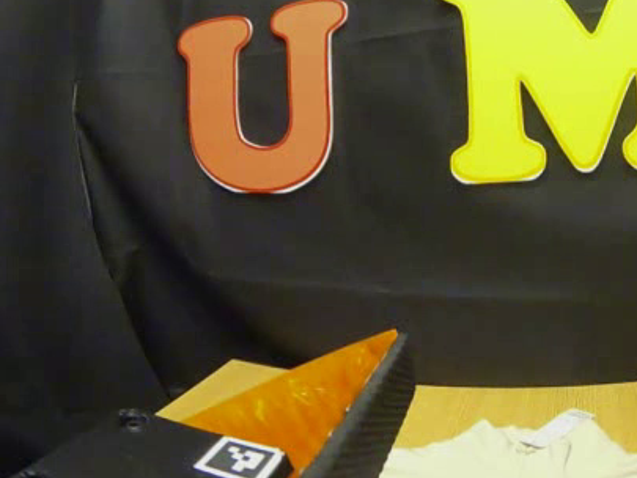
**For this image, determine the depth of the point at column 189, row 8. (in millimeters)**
730 millimeters

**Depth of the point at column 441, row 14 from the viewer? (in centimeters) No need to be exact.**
53 centimeters

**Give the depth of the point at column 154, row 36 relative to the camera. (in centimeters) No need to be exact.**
77 centimeters

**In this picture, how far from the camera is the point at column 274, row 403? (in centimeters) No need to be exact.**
12 centimeters

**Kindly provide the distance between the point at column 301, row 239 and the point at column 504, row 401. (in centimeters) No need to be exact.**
36 centimeters

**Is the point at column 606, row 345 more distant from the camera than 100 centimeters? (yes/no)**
no

